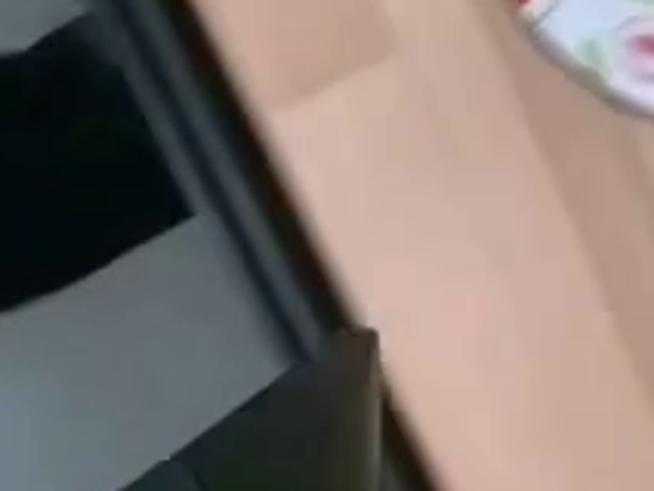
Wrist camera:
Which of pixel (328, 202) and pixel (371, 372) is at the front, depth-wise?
pixel (371, 372)
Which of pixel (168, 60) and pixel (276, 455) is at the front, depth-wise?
pixel (276, 455)
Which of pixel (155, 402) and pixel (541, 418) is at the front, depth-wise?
pixel (541, 418)
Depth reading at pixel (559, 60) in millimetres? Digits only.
177
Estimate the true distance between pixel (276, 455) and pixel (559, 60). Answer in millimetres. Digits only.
122
